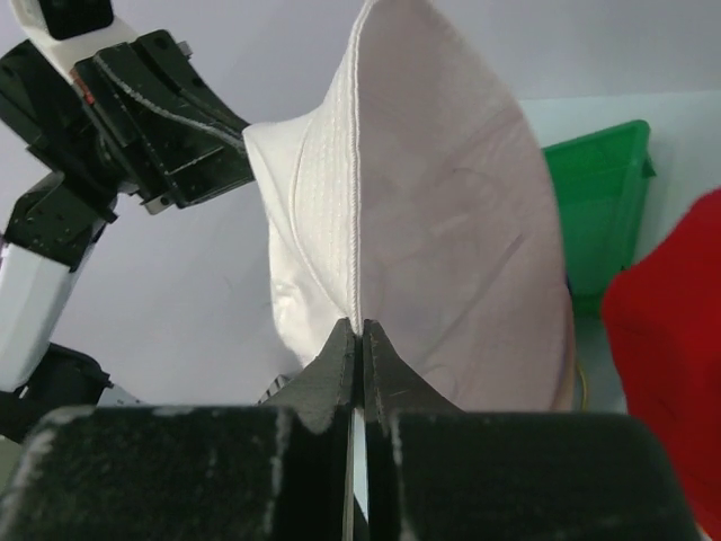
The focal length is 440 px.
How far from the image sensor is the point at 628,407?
22.6cm

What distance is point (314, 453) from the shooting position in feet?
0.152

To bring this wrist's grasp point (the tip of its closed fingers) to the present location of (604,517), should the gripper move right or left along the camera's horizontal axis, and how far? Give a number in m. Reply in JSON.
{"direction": "right", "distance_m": 0.018}

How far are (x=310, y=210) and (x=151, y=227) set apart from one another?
70.5 centimetres

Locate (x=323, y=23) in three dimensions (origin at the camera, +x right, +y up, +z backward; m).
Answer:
(-0.069, 0.423, -0.773)

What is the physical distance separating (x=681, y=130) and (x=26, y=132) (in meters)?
0.694

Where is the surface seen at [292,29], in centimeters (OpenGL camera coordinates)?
(-12.2, 40.3, -75.8)

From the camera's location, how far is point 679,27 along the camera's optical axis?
1.682ft

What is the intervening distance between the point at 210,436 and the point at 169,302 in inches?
34.12

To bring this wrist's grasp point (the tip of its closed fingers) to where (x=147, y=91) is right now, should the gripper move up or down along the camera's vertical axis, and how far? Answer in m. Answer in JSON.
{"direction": "up", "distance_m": 0.119}

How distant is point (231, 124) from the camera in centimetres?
26.6

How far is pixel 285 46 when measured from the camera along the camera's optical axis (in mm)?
763

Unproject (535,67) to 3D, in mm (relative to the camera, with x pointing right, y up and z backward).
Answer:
(291, 336, -747)

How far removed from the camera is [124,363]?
2.719 feet

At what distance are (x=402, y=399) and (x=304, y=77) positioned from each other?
0.804 meters

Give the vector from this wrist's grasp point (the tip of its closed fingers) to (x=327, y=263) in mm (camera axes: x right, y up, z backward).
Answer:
(-11, 18, -3)

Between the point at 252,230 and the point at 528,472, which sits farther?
the point at 252,230

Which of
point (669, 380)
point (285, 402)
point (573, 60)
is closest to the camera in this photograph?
point (285, 402)

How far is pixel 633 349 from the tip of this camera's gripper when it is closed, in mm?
152

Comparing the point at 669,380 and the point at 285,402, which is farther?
the point at 669,380

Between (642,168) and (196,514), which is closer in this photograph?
(196,514)

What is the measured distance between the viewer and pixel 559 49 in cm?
67.2

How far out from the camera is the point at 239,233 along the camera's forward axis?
2.732 feet

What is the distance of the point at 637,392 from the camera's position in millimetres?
218

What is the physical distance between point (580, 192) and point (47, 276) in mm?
632

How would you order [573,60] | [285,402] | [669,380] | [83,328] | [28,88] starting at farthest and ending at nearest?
[83,328]
[573,60]
[28,88]
[669,380]
[285,402]

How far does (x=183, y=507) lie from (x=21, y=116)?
0.388 metres
